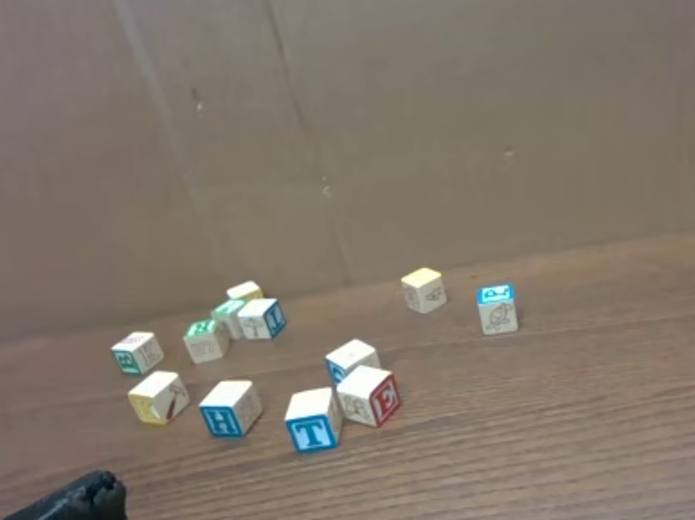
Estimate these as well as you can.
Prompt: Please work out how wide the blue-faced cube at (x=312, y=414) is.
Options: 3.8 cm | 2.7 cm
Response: 3.8 cm

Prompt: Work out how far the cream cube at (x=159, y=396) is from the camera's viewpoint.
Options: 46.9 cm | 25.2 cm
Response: 46.9 cm

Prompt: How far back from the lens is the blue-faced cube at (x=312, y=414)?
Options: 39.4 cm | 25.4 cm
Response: 39.4 cm

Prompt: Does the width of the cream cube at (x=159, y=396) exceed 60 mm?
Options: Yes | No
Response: No

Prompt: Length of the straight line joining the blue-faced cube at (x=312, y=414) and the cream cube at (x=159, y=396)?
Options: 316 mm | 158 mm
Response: 158 mm

